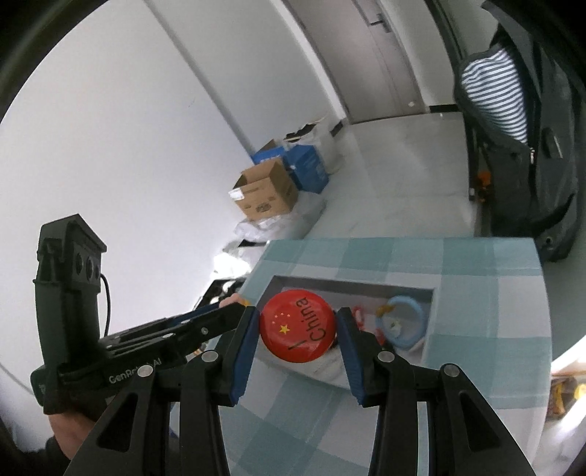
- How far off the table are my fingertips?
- ~0.125 m.
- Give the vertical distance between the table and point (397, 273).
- ~0.000 m.
